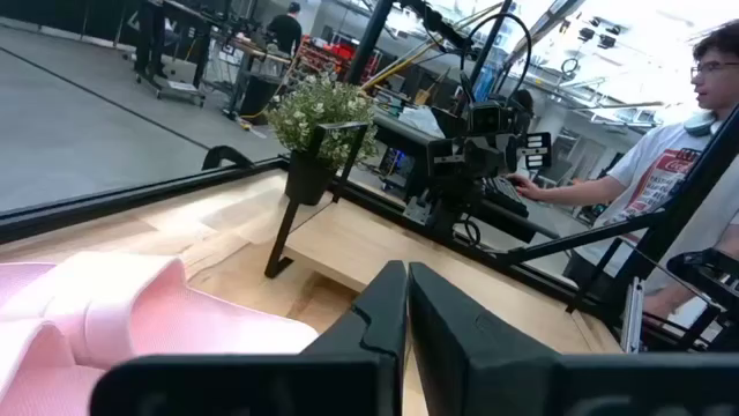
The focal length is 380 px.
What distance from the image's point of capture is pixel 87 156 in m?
1.889

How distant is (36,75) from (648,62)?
475.5 cm

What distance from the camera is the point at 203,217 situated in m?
0.400

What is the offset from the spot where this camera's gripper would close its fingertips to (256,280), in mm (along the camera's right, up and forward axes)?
(-119, -45, 241)

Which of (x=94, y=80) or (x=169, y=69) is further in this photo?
(x=169, y=69)

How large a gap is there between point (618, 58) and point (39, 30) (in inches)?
193.99

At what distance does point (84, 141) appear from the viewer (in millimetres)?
1992

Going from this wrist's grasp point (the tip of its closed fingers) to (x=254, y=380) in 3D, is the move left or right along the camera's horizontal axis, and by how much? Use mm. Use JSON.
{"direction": "left", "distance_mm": 21}

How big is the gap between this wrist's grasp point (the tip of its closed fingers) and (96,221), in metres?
0.344

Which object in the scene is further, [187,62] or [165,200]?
[187,62]

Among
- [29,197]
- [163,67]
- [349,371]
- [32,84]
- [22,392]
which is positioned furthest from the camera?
[163,67]

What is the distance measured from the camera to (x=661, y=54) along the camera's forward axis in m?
3.241

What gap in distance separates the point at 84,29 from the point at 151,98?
107.1cm

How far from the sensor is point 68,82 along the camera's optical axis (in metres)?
2.532

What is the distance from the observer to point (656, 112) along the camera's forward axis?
3370 mm

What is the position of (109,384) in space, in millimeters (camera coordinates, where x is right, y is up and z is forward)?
(-25, -16, 35)

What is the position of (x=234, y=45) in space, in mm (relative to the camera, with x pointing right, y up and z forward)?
(-1217, 1465, 3279)

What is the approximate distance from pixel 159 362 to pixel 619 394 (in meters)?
0.044

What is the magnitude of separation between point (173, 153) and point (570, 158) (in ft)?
10.618

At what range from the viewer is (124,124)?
2.327 m

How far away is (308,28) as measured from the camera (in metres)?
3.438

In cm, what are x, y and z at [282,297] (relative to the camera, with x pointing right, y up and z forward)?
(-8.3, -7.8, 34.2)

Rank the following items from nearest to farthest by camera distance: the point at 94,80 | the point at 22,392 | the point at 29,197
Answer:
1. the point at 22,392
2. the point at 29,197
3. the point at 94,80

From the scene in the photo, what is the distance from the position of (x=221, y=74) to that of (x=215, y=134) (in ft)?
3.264

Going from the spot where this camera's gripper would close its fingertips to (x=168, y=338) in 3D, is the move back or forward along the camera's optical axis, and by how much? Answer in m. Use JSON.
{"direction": "forward", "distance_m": 0.156}

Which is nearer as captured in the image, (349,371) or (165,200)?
(349,371)

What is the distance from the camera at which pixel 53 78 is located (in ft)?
8.199
